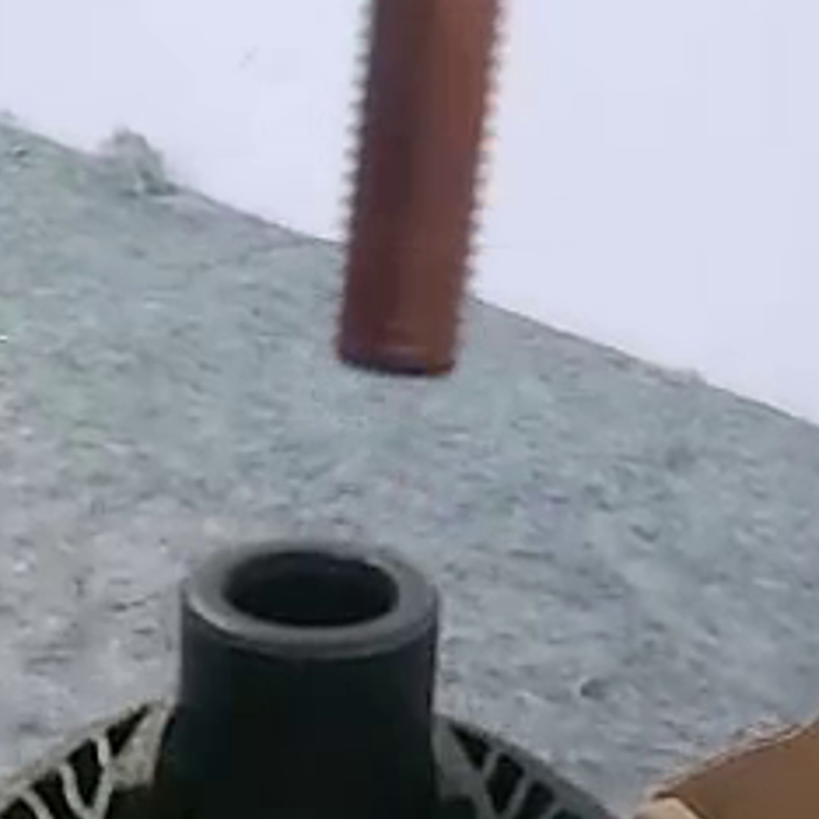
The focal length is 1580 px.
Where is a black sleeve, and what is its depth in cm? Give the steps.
Pixel: (306, 785)
Opposite edges: (176, 806), (439, 806)
Apparent span = 439 − 176 = 263 px
Actual span ≈ 1.9 cm
Depth = focal length × actual span ÷ apparent span = 1580 × 1.9 ÷ 263 = 11.4 cm
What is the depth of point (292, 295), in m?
0.41
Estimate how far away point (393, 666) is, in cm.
11.3
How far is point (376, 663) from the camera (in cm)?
11.2
